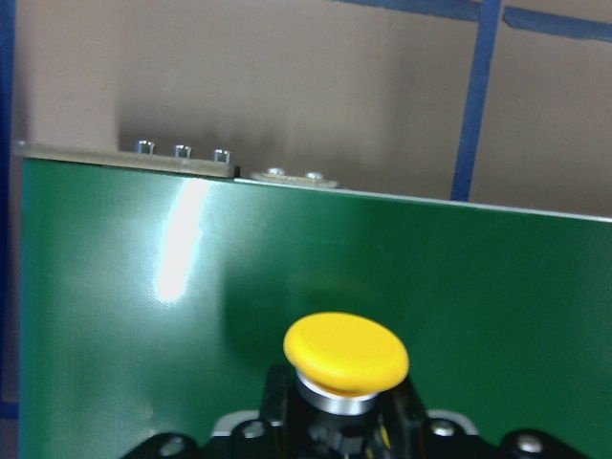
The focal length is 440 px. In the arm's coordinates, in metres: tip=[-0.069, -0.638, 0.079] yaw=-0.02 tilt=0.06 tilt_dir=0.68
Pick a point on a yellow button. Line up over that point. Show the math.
Yellow button: pixel (351, 356)
Spot straight below the gripper: (342, 390)
Error right in the picture: about 0.001 m
Error up in the picture: about 0.021 m
Picture right, in the arm's axes = (cos(yaw), sin(yaw)) = (cos(-0.02), sin(-0.02)) = (1.000, -0.020)
Picture up, in the arm's axes = (-sin(yaw), cos(yaw)) = (0.020, 1.000)
Move = error right * picture right + error up * picture up = 0.001 * (1.000, -0.020) + 0.021 * (0.020, 1.000) = (0.001, 0.021) m
New position = tip + move = (-0.069, -0.638) + (0.001, 0.021) = (-0.068, -0.617) m
Length of the move = sqrt(0.001^2 + 0.021^2) = 0.021 m
Already lined up (within 0.02 m)? 0.021 >= 0.02, so no
